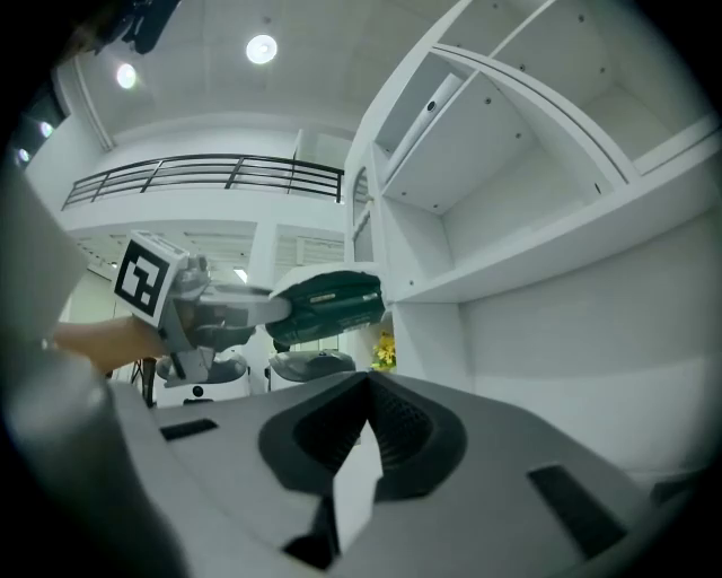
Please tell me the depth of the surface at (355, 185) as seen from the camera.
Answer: approximately 70.1 centimetres
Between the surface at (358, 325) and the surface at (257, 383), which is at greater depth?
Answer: the surface at (257, 383)
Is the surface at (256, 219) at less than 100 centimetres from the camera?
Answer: no
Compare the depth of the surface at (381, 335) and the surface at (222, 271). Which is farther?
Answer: the surface at (222, 271)
